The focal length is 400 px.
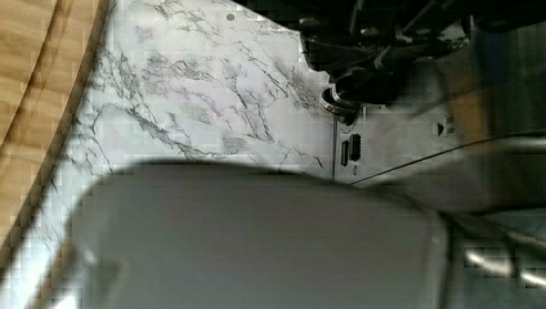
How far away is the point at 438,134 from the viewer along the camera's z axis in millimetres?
156

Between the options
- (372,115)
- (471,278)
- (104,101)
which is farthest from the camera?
(104,101)

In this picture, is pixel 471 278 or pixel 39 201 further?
pixel 39 201

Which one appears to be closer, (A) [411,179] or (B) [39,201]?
(A) [411,179]

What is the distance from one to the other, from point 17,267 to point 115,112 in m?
0.11

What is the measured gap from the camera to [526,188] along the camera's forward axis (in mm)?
130

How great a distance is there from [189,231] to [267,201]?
1.2 centimetres

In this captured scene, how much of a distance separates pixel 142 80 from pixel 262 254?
9.86 inches

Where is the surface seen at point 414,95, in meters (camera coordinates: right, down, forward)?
(0.060, -0.024, 0.177)

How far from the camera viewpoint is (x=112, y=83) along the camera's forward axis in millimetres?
274

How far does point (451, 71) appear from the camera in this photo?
0.16m

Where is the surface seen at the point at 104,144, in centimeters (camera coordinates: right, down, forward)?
(-11.6, -0.4, 26.4)

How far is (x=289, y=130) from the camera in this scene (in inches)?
11.54

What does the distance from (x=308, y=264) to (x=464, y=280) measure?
0.03 m

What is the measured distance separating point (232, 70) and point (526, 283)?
0.25m

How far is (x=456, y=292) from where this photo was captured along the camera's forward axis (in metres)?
0.07

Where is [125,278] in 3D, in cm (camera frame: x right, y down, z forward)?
(-1.8, 1.5, 4.7)

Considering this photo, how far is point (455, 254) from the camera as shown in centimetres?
7.3

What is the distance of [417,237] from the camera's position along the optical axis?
0.230 feet

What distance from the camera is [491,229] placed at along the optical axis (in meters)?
0.08

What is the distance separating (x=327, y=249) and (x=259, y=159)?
22.4cm

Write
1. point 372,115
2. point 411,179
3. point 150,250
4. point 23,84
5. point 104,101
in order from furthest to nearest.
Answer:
1. point 104,101
2. point 23,84
3. point 372,115
4. point 411,179
5. point 150,250

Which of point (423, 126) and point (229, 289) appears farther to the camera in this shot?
point (423, 126)
